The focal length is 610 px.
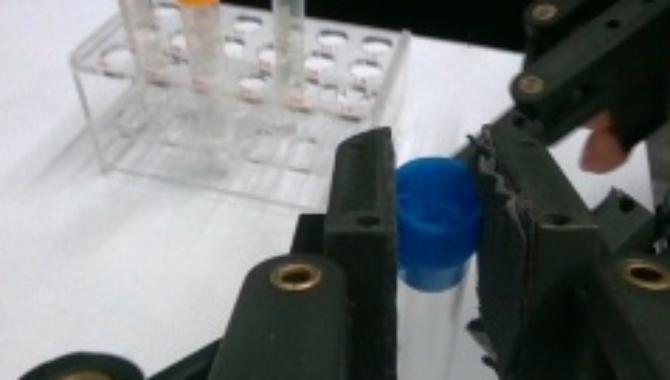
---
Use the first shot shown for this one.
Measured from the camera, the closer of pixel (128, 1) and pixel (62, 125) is pixel (128, 1).
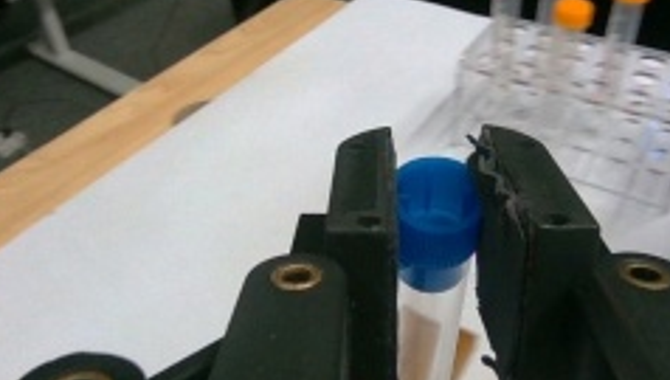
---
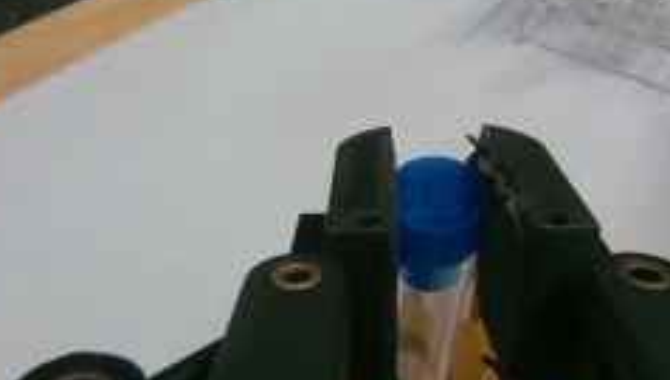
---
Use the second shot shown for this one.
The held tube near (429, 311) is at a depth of 104 millimetres.
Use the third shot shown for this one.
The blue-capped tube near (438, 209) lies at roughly 90 millimetres from the camera.
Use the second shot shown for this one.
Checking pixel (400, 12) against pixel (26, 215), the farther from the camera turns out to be pixel (400, 12).
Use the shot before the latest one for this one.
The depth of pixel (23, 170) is 487 millimetres.
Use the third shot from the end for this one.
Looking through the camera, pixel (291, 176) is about 340 millimetres away.
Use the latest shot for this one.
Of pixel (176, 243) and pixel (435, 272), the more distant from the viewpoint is pixel (176, 243).
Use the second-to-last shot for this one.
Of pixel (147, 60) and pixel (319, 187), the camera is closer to pixel (319, 187).
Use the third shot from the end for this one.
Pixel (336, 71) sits 303 millimetres from the camera.
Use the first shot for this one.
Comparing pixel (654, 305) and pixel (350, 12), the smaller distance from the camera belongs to pixel (654, 305).
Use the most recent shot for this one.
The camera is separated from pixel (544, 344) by 72 millimetres.
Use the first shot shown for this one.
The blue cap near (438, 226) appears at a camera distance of 95 millimetres.
